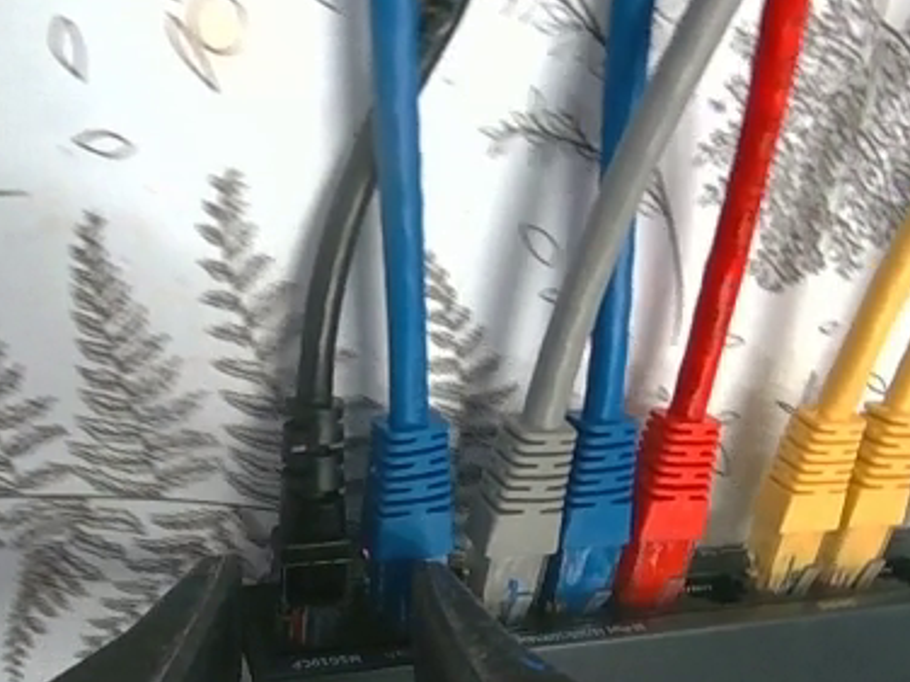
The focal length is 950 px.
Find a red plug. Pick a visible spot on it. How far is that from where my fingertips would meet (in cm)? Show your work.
Where the fingertips would meet: pixel (325, 585), depth ≈ 14.9 cm
Red plug: pixel (678, 451), depth ≈ 15.6 cm
Forward = object depth - fingertip depth = 15.6 - 14.9 = 0.7 cm
Right of the fingertips ≈ 5.8 cm
Down from the fingertips ≈ -2.1 cm
Distance = sqrt(forward^2 + right^2 + down^2) = sqrt(0.7^2 + 5.8^2 + (-2.1)^2) = 6.2 cm
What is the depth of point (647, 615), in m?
0.16
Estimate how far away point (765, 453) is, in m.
0.18
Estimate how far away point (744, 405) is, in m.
0.17
